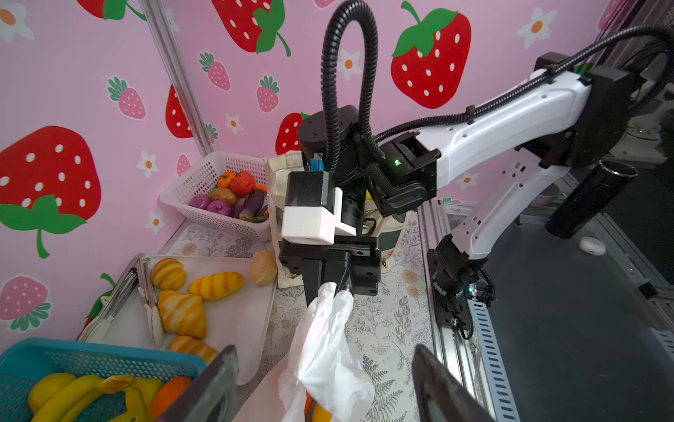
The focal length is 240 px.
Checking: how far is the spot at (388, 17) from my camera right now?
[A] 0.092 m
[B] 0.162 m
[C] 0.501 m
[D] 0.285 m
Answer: [C] 0.501 m
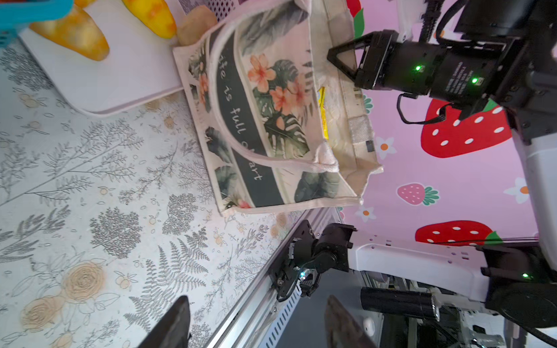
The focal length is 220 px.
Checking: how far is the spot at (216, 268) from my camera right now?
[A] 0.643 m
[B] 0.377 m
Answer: [B] 0.377 m
